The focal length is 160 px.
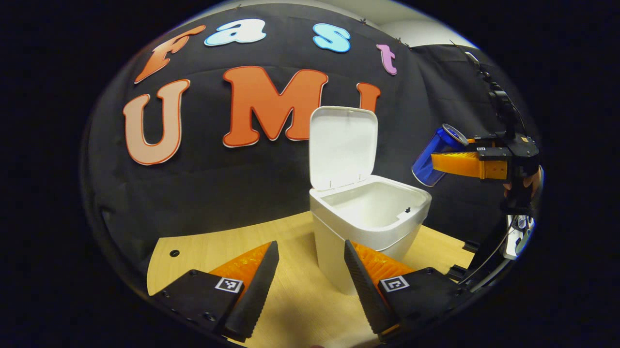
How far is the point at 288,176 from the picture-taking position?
0.562 metres

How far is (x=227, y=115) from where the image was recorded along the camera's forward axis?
0.379 m

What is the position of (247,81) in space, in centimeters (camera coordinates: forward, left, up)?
(35.3, 18.8, 32.3)

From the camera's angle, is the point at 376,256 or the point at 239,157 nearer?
the point at 376,256

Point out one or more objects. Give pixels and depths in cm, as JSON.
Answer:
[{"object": "black cloth wall", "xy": [232, 179], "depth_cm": 46.8}, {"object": "wooden desktop", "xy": [213, 248], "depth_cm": 42.2}, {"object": "bin", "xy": [370, 212], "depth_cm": 39.7}]

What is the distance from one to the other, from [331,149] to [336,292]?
0.420 meters

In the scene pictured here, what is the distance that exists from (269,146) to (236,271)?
17.88 inches

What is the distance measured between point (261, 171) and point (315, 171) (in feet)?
0.878

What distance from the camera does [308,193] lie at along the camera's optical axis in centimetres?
63.3

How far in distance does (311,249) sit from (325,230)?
26.2 cm

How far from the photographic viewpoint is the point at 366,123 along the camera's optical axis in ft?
1.035

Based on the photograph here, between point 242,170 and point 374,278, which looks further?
point 242,170

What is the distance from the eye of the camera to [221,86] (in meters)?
0.327

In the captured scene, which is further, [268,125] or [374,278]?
[268,125]

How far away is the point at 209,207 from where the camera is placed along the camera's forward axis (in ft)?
1.512

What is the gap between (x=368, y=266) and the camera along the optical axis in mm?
92

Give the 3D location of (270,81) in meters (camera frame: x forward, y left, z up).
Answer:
(0.382, 0.124, 0.335)

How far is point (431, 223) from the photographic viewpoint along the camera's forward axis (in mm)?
640
